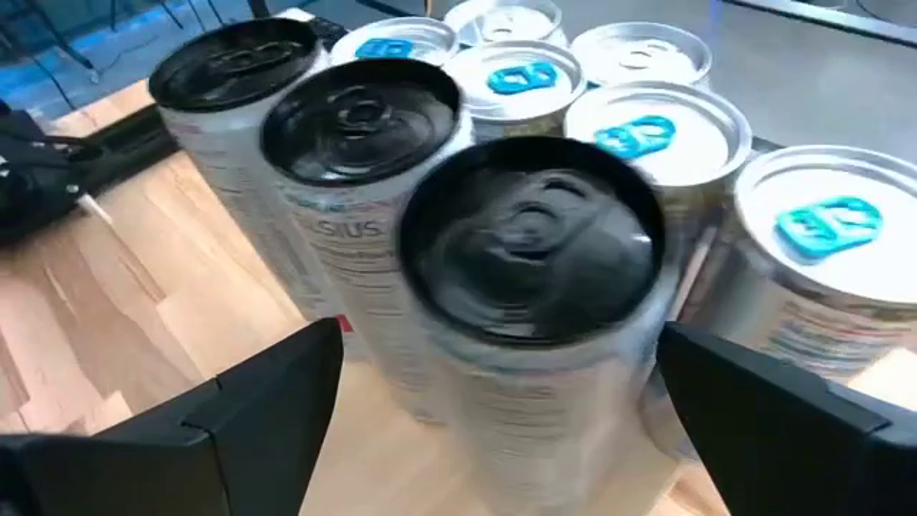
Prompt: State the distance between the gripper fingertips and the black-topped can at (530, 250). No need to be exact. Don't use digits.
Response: One inch.

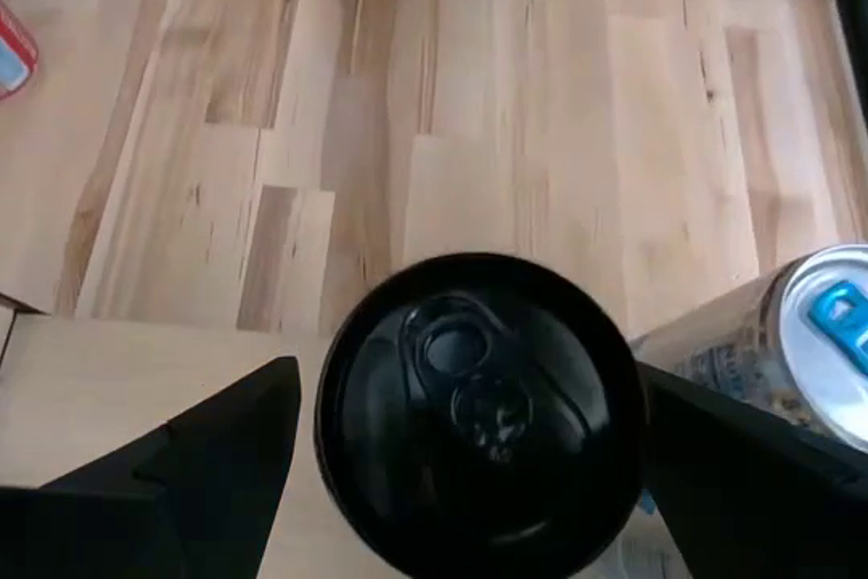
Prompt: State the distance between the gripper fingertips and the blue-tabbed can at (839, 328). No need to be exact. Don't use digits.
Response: Three inches.

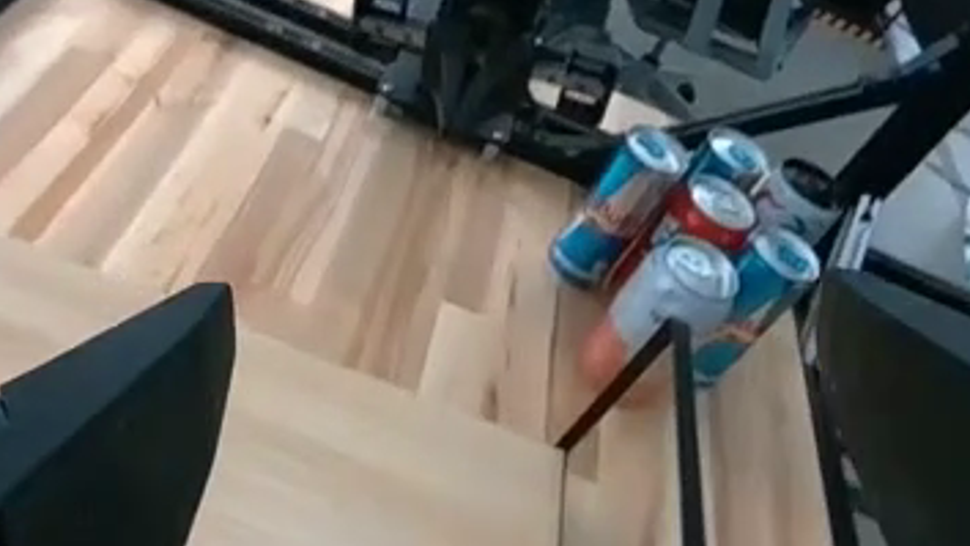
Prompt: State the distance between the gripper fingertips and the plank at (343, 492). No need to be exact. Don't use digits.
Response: Sixteen inches.

